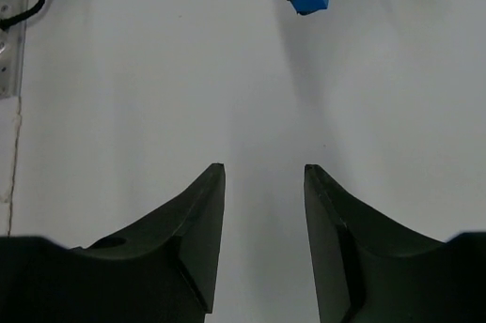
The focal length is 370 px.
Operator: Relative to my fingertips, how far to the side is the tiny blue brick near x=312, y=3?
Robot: It comes to 23 millimetres right.
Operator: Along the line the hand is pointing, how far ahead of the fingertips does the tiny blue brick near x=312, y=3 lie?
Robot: 73 millimetres in the pointing direction.
